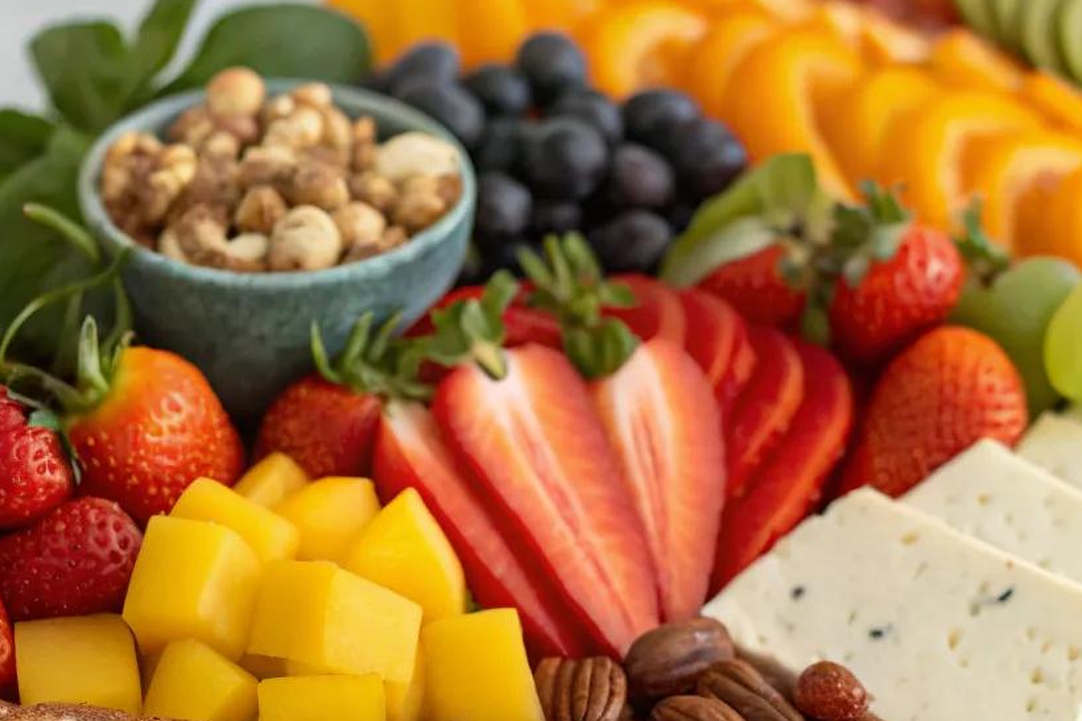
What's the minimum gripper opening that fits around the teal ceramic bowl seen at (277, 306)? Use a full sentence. The breadth of the teal ceramic bowl seen at (277, 306) is about 74 millimetres.
